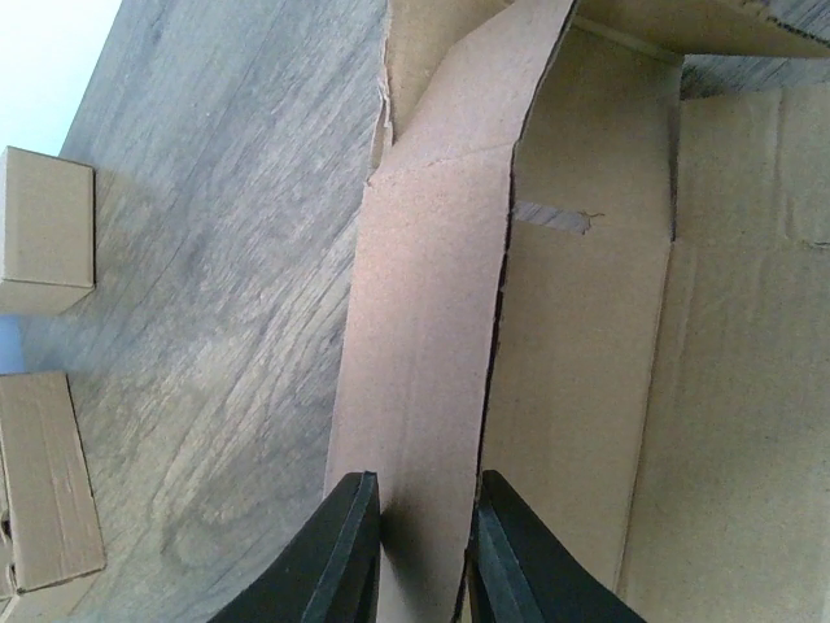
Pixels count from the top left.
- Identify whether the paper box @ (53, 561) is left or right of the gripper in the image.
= left
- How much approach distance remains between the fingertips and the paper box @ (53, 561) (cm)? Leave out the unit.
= 17.9
